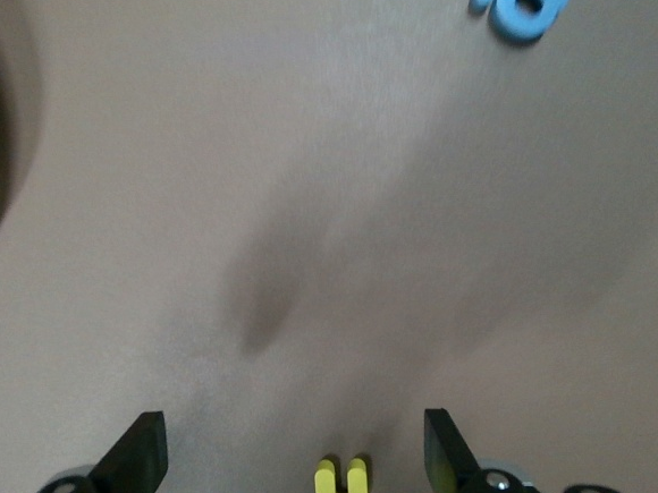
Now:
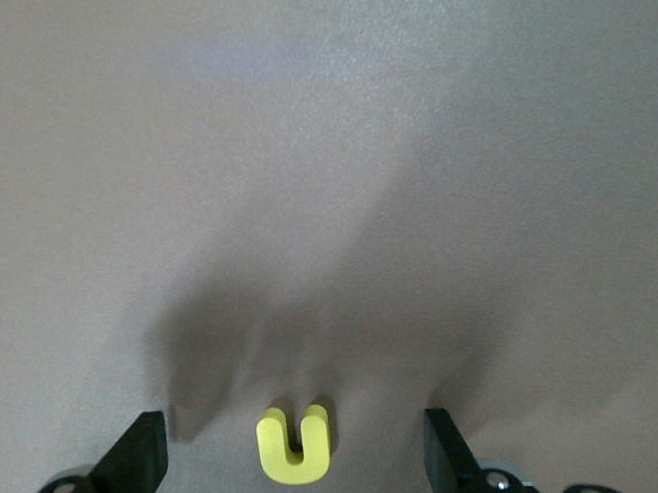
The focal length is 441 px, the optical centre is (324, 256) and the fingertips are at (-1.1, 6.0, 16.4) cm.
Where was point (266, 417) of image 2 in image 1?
[320, 469]
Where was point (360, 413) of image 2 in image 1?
[391, 466]
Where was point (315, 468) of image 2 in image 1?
out of view
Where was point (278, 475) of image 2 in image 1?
out of view
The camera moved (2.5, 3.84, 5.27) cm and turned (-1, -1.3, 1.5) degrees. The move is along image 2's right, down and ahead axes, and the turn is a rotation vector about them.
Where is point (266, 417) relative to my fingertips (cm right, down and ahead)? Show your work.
Match in image 1: (320, 469)
Lens distortion: small
With the camera's turn undone = (320, 469) rotated by (1, 1.3, -1.5) degrees = (335, 460)
Disparity in x = 335 - 266 = 69 px
Pixels from centre = 335 - 324 = 11 px
Depth = (focal length * move right - pixels from centre * move ahead) / disparity = (441 * 2.5 - 11 * 5.27) / 69 = (1102.5 - 57.97) / 69 = 1044.53 / 69 = 15.1 cm
Right of the camera = (x - centre x) * depth / focal length = (266 - 324) * 15.1 / 441 = -2.0 cm
Down from the camera = (y - centre y) * depth / focal length = (417 - 256) * 15.1 / 441 = 5.5 cm
From the fingertips = (right, down, depth) - fingertips = (-2.0, 5.5, 15.1) - (-1.1, 6.0, 16.4) = (-0.9, -0.5, -1.3) cm
Between the fingers? yes
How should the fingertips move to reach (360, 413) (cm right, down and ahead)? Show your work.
Match in image 1: (391, 466)
Lens distortion: small
With the camera's turn undone = (391, 466) rotated by (1, 1.3, -1.5) degrees = (406, 455)
Disparity in x = 406 - 360 = 46 px
Pixels from centre = 406 - 324 = 82 px
Depth = (focal length * move right - pixels from centre * move ahead) / disparity = (441 * 2.5 - 82 * 5.27) / 46 = (1102.5 - 432.14) / 46 = 670.36 / 46 = 14.6 cm
Right of the camera = (x - centre x) * depth / focal length = (360 - 324) * 14.6 / 441 = 1.2 cm
Down from the camera = (y - centre y) * depth / focal length = (413 - 256) * 14.6 / 441 = 5.2 cm
From the fingertips = (right, down, depth) - fingertips = (1.2, 5.2, 14.6) - (-1.1, 6.0, 16.4) = (2.3, -0.8, -1.8) cm
Between the fingers? maybe
